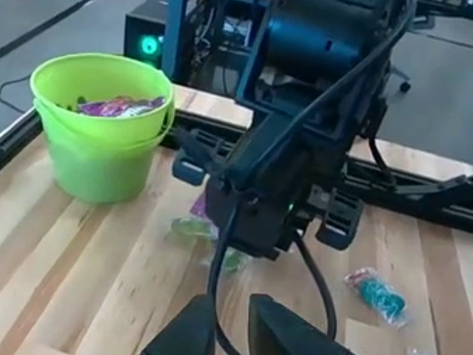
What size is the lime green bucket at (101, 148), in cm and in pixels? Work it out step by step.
True size ≈ 17.6 cm
Edges: (102, 54), (102, 202)
Apparent size = 202 − 54 = 148 px
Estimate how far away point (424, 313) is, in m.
0.460
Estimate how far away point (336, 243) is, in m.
0.413
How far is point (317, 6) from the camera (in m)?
0.273
